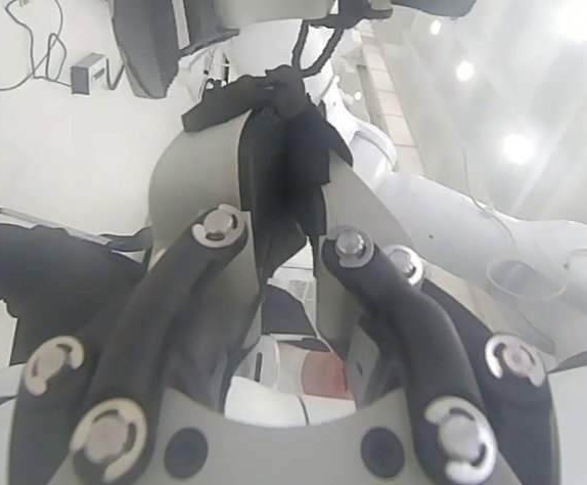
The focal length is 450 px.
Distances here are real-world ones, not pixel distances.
Measured point to point, the spot at pixel (361, 386) and the spot at pixel (197, 284) are 0.04 m apart.
Of the pair the spot at pixel (80, 82) and the spot at pixel (567, 57), the one farther out is the spot at pixel (567, 57).
The z-distance from the camera to the spot at pixel (361, 386) is 0.10 m.
The camera sees the spot at pixel (197, 284) at a depth of 0.09 m.
Between the spot at pixel (506, 76) and the spot at pixel (85, 118), the lens is nearest to the spot at pixel (85, 118).
Measured from the camera, the spot at pixel (460, 68) is 5.70 m away.
